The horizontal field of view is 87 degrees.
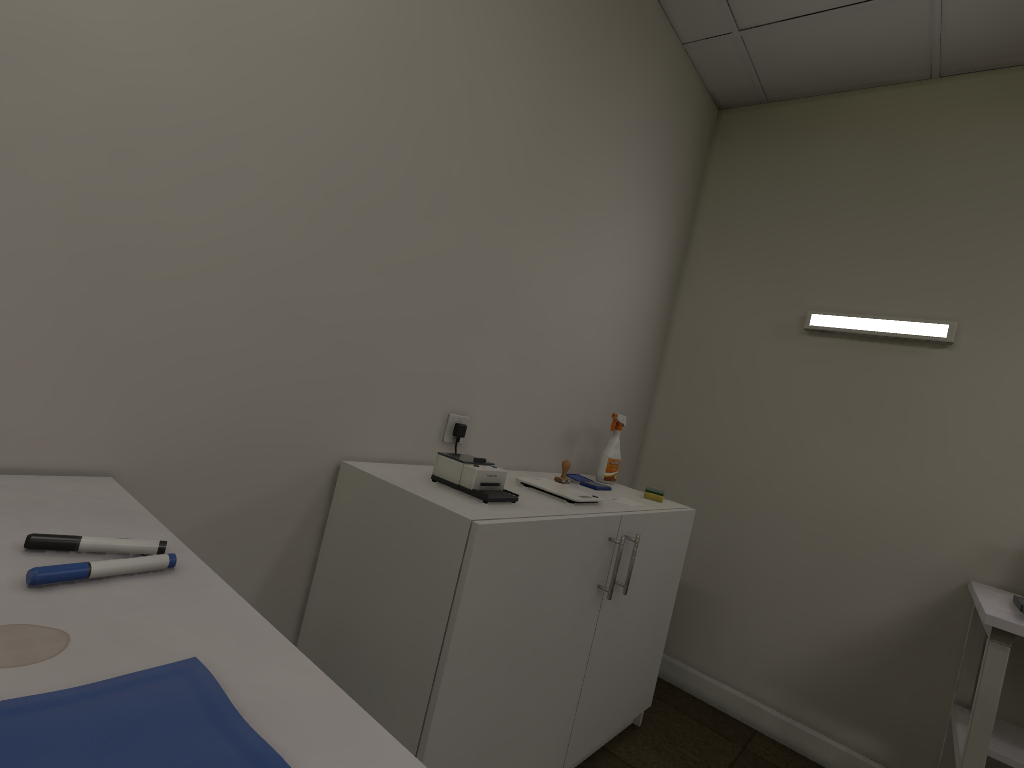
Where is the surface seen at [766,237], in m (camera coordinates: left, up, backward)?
(-1.124, 0.647, -2.382)

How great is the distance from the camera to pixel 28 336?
0.826 meters

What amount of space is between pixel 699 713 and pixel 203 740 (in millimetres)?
2236

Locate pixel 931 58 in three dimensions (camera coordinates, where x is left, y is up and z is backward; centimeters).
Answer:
(-155.8, 120.9, -200.4)

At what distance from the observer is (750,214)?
8.009 feet

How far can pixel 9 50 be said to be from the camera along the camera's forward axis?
0.760 meters

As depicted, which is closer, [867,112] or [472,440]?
[472,440]

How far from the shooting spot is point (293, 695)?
465 millimetres

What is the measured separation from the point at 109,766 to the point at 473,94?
4.866 ft

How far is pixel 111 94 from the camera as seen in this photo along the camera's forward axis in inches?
33.60

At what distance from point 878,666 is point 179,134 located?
8.375 feet

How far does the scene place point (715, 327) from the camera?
2.455 m

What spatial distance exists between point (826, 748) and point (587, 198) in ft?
7.078

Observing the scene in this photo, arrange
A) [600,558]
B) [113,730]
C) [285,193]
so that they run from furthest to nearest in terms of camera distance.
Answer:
1. [600,558]
2. [285,193]
3. [113,730]

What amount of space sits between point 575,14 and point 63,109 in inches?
56.60

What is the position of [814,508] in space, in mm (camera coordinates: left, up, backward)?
(-1181, -486, -2107)

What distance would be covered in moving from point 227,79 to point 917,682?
8.565ft

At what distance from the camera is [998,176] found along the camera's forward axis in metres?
1.928

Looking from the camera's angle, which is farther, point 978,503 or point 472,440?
point 978,503

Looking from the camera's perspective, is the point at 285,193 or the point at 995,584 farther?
the point at 995,584

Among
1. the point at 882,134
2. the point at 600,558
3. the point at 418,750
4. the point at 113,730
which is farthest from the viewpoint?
the point at 882,134

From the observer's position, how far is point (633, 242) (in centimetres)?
220.4

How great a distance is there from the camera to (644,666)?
1803 mm
